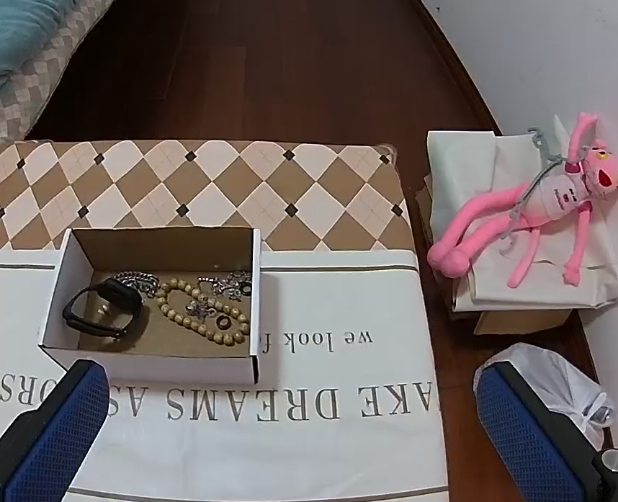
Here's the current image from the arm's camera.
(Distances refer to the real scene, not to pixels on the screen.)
How far does point (507, 296) sit from point (518, 349)? Tell me briefly.
Around 143 millimeters.
Let me know the depth of point (518, 349). Tell me briefly.
Depth: 783 millimeters.
Not the pixel distance, the real one: how far is point (48, 107) from point (261, 425)? Tell me briefly.
Close to 1305 millimeters.
Could you check if point (507, 296) is closer to the camera than 400 millimeters?
No.
Does point (312, 217) lie beyond 950 millimeters of the camera?
No.
